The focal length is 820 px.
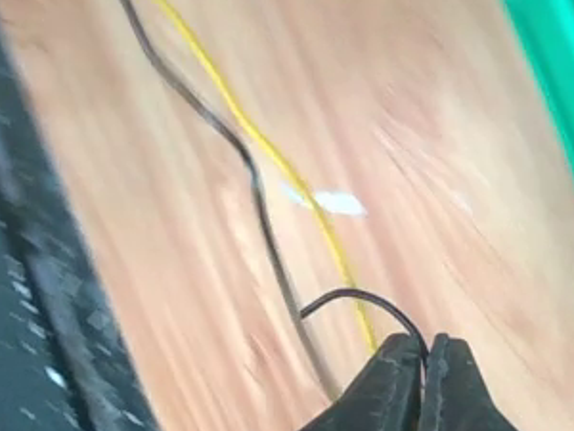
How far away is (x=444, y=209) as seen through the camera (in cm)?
28.5

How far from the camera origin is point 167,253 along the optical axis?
1.142 ft

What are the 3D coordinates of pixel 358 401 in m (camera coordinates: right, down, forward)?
(0.010, 0.024, 0.107)

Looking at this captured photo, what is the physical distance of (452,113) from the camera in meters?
0.283

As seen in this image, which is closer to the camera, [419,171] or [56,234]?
[419,171]

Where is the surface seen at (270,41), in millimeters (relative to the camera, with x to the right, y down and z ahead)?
(-4, -66, 322)

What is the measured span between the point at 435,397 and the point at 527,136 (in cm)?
18.1

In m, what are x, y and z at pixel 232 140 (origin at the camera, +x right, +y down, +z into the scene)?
(-0.019, -0.029, 0.331)

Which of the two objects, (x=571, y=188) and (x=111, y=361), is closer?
(x=571, y=188)

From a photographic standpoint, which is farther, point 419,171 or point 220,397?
point 220,397

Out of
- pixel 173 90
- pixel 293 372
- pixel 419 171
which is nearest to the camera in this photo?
pixel 419 171

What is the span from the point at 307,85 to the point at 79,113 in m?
0.110

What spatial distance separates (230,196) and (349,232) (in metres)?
0.053

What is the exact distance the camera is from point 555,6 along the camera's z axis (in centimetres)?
22.0

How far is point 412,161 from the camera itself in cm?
29.1

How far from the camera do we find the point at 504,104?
10.76 inches

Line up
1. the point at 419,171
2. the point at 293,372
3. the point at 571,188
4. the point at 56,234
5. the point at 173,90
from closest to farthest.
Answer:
the point at 571,188, the point at 419,171, the point at 293,372, the point at 173,90, the point at 56,234

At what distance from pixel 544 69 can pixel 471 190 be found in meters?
0.059

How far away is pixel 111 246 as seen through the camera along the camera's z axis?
36.3 centimetres

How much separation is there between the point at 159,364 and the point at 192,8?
0.144 meters

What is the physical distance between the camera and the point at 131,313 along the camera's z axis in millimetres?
358

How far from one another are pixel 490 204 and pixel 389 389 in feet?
0.577

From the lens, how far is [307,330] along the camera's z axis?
0.314 m
